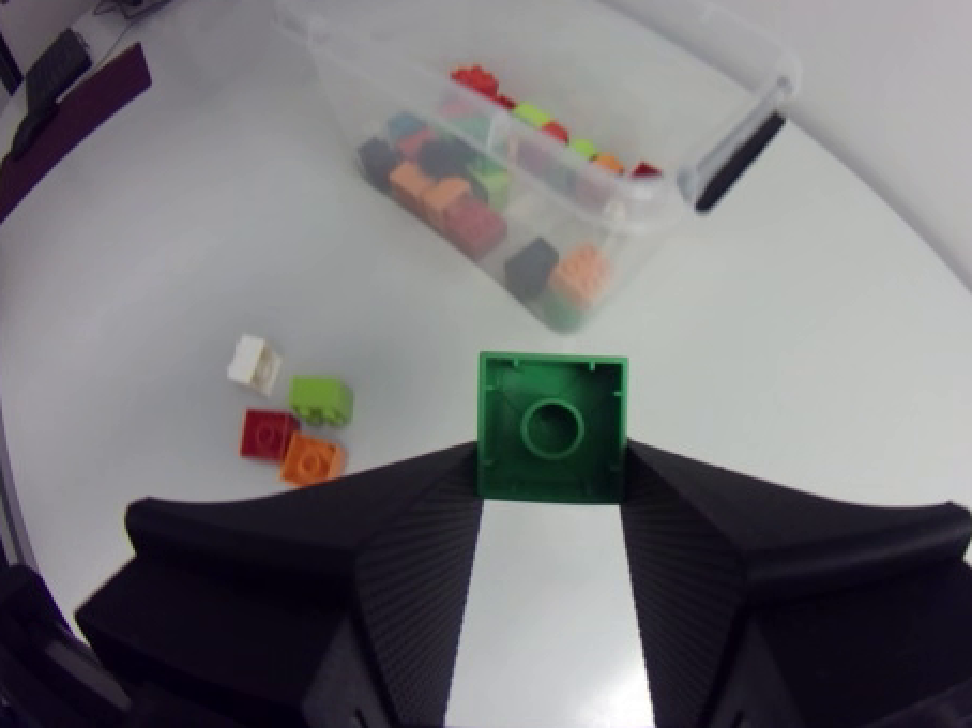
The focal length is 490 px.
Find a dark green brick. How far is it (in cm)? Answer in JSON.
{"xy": [553, 429], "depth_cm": 10.0}
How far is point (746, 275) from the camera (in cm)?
36.6
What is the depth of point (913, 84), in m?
0.343
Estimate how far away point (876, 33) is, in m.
0.338
